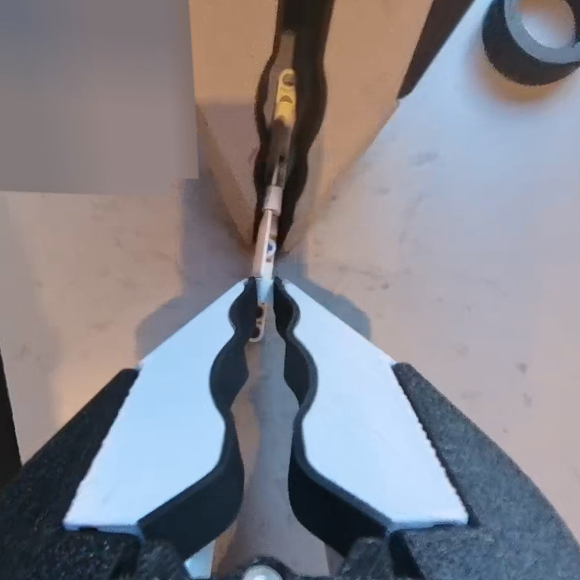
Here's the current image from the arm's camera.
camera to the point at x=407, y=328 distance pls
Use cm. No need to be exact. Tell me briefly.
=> Seen from the camera, the point at x=407, y=328 lies at a depth of 17 cm.
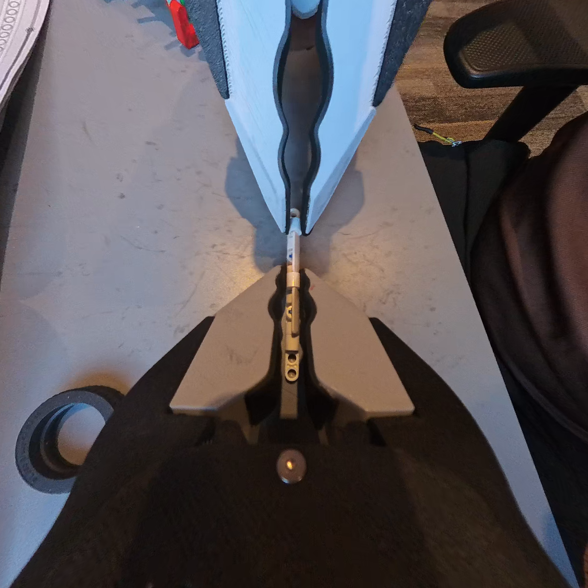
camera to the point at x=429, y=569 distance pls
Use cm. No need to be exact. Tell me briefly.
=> Seen from the camera, the point at x=429, y=569 lies at a depth of 4 cm.
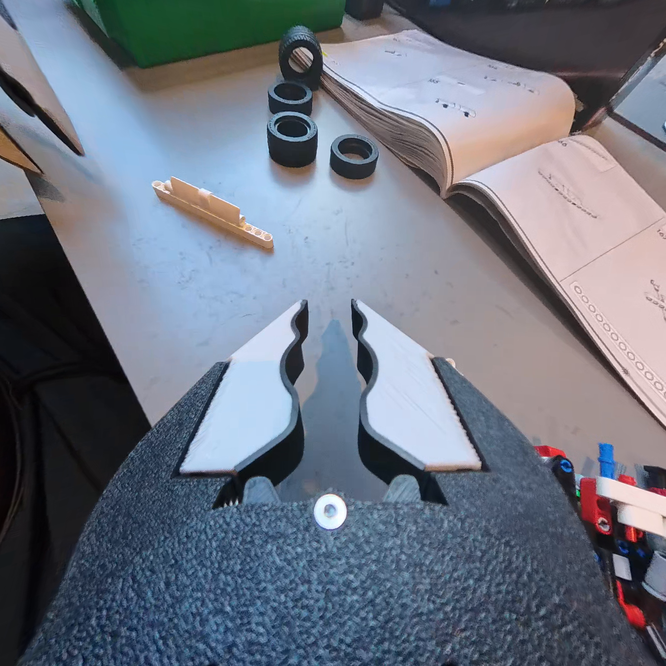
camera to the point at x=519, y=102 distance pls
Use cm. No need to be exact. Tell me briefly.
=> Seen from the camera, the point at x=519, y=102 lies at a depth of 26 cm.
